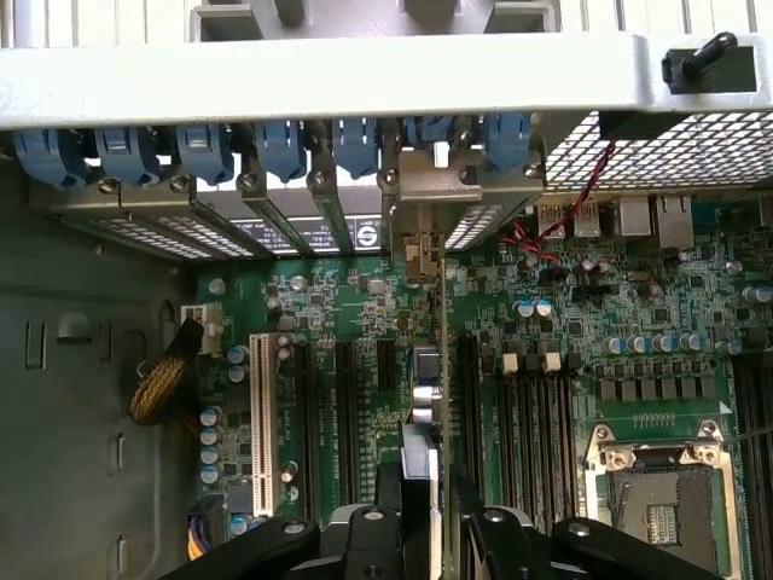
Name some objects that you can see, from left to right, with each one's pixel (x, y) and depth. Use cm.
1. blue plastic clip: [54, 157], 12.2 cm
2. blue plastic clip: [127, 155], 12.3 cm
3. blue plastic clip: [204, 151], 12.3 cm
4. blue capacitor: [239, 525], 22.7 cm
5. white PCI slot: [262, 380], 23.1 cm
6. blue plastic clip: [280, 150], 12.3 cm
7. black memory slot: [307, 393], 23.9 cm
8. black memory slot: [346, 364], 23.4 cm
9. blue plastic clip: [355, 149], 12.5 cm
10. blue plastic clip: [428, 128], 12.7 cm
11. black memory slot: [468, 375], 23.8 cm
12. blue plastic clip: [505, 137], 12.4 cm
13. black memory slot: [505, 395], 23.9 cm
14. red wire: [522, 241], 23.6 cm
15. black memory slot: [523, 390], 23.9 cm
16. black memory slot: [546, 474], 23.6 cm
17. black memory slot: [565, 439], 23.7 cm
18. black memory slot: [754, 382], 24.2 cm

